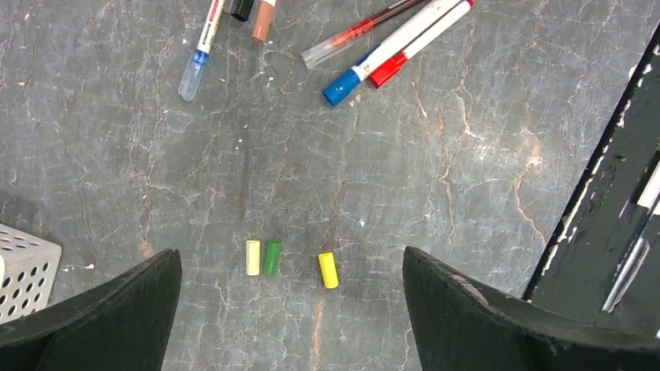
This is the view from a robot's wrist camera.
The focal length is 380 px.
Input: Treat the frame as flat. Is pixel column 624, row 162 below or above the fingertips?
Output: In the frame, pixel column 624, row 162 is above the fingertips.
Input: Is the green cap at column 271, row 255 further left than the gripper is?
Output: Yep.
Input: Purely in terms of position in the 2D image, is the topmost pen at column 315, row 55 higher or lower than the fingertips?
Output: In the 2D image, the topmost pen at column 315, row 55 appears higher than the fingertips.
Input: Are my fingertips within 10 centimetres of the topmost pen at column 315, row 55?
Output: Nope.
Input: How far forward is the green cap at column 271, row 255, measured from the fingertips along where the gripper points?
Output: About 4.0 inches, forward only.
